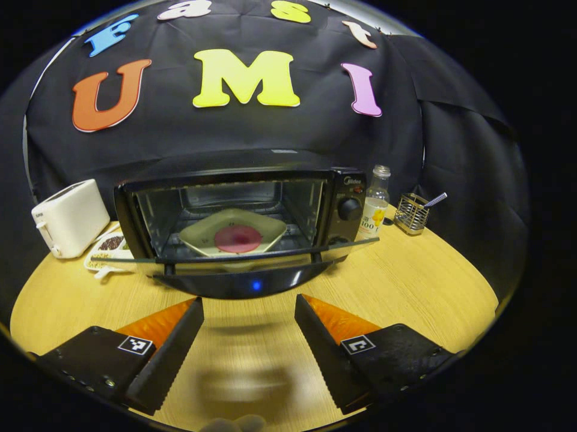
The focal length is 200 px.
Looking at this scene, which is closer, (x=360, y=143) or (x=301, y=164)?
(x=301, y=164)

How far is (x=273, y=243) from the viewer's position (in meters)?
0.29

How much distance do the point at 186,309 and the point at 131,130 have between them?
57.5cm

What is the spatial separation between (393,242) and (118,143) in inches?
31.39

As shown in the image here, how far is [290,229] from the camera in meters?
0.34

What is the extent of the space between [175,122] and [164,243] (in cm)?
40.8

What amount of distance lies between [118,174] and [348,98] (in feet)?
2.67

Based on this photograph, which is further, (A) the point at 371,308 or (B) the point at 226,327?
(A) the point at 371,308

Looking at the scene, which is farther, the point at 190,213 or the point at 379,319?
the point at 190,213

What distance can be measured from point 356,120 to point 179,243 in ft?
2.30

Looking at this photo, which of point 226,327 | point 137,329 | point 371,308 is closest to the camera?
point 137,329

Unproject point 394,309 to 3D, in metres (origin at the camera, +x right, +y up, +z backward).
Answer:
(0.176, -0.160, -0.235)

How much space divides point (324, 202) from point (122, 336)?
0.25m

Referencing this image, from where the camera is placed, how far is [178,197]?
1.171 feet

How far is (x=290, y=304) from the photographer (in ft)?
0.81

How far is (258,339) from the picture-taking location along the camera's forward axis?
18.7cm

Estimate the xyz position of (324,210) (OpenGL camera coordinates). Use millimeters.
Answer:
(48, 9, -254)

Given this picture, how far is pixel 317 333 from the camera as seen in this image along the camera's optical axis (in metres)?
0.10

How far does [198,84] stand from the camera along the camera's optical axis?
39.3cm

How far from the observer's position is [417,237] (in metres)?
0.43

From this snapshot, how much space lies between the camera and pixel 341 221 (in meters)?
0.26

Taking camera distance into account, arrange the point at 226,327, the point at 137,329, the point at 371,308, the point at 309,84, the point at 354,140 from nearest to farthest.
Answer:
the point at 137,329 → the point at 226,327 → the point at 371,308 → the point at 309,84 → the point at 354,140

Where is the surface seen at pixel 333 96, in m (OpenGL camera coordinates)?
(0.182, 0.467, -0.535)
